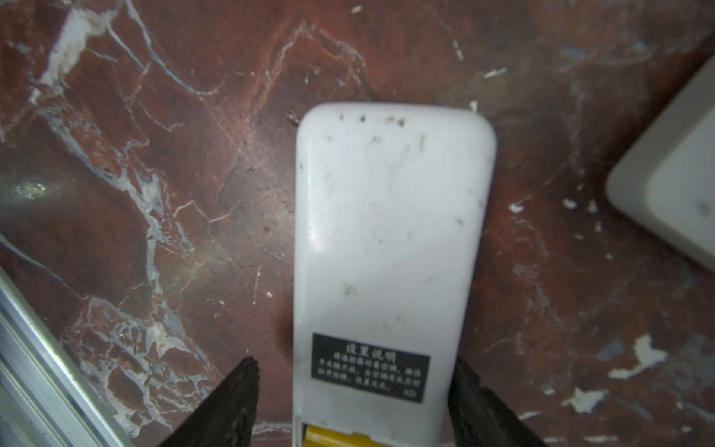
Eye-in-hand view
does the face-down remote at pixel <390, 232> sit further than 20 cm away from the lens
No.
i need the depth for the worktop at pixel <155, 155>
(Unit: cm)
About 10 cm.
What depth does the camera see pixel <156, 138> at? (Unit: cm)
About 10 cm.
What's the spatial distance between the worktop at pixel <155, 155> and the face-down remote at pixel <390, 232>? (Unit: cm)
About 10 cm.
For this image, determine the depth of pixel <252, 409>. (Unit: cm)
About 9 cm.
Based on this photo, what's the distance between pixel <442, 60> and pixel <418, 412>? (Unit: cm)
About 10 cm.
How much extra depth does pixel <237, 297> have over pixel <311, 289>? (Unit: cm)
About 3 cm.
